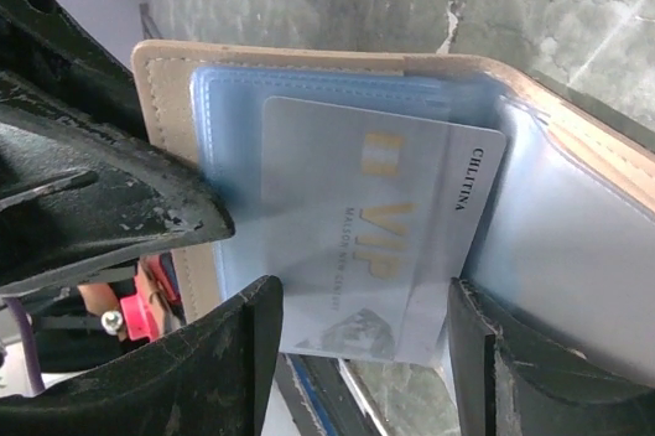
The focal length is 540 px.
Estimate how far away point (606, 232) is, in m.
0.104
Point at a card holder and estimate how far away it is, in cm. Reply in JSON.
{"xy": [617, 226], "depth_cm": 10.2}
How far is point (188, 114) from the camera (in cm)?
12.1
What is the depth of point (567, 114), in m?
0.107
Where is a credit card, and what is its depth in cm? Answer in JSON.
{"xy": [351, 160], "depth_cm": 12.6}
